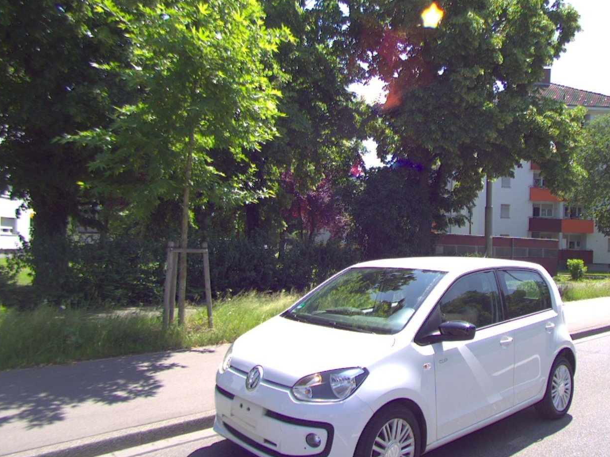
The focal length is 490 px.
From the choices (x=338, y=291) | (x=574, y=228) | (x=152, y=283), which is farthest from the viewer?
(x=574, y=228)

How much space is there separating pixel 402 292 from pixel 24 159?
997cm

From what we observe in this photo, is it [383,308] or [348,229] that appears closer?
[383,308]

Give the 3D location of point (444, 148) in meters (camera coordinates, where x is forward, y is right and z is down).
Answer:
(14.44, 4.12, -2.27)

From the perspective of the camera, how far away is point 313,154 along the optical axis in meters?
22.2

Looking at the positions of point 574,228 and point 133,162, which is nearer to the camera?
point 133,162

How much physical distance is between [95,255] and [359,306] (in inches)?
303

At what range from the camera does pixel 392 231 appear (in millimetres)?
14894

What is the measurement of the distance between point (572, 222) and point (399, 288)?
145ft

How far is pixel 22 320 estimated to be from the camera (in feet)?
20.4

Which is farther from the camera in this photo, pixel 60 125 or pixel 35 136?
pixel 35 136

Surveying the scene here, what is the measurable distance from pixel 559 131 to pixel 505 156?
203cm

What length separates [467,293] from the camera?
4.23 m

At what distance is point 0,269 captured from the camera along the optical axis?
11.5 m

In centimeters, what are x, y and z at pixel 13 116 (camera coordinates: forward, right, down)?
(917, -521, -193)

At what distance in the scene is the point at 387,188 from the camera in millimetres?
14628

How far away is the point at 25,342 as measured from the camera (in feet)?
19.2

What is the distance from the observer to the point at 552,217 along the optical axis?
1686 inches

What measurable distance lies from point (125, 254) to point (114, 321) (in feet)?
14.0

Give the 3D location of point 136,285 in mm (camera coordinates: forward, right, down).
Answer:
(10589, -3562, 1173)

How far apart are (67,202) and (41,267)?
347 centimetres

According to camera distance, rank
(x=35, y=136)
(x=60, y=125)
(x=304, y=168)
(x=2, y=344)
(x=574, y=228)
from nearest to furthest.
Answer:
(x=2, y=344) < (x=60, y=125) < (x=35, y=136) < (x=304, y=168) < (x=574, y=228)

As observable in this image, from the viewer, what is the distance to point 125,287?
10684 millimetres
